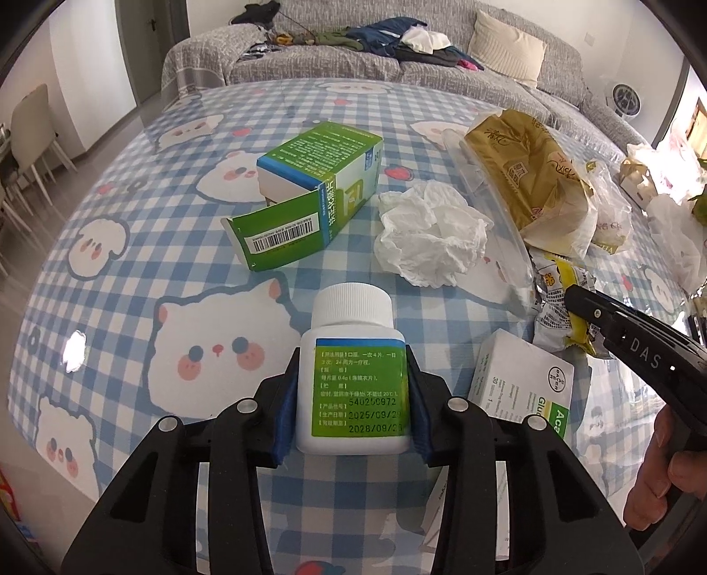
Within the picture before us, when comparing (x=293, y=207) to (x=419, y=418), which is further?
(x=293, y=207)

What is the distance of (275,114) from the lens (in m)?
0.28

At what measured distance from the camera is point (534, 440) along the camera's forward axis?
54mm

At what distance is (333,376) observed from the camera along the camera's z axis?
0.290ft

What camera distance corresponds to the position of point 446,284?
0.15 metres

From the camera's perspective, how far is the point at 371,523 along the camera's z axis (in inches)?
3.70

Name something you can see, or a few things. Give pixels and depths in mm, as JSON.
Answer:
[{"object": "table", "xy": [132, 283], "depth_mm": 151}, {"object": "white medicine box", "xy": [522, 389], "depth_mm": 108}, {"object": "crumpled tissue", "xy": [431, 234], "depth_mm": 143}, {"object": "white pill bottle", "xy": [353, 367], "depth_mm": 90}, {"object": "opened green carton", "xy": [318, 189], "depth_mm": 132}]

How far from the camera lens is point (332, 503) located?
9.9 cm

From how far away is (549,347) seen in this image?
13.4cm

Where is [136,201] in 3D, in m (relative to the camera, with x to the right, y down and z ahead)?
(-0.212, -0.087, 0.197)

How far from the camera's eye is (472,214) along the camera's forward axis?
6.54 inches

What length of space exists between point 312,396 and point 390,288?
9.2 cm

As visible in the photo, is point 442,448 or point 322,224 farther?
point 322,224

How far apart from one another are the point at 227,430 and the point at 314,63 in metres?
1.03

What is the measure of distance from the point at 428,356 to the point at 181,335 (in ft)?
0.47

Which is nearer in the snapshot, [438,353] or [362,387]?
[362,387]

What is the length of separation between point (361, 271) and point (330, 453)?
0.11 m

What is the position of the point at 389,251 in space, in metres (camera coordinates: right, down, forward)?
(0.020, -0.021, 0.142)
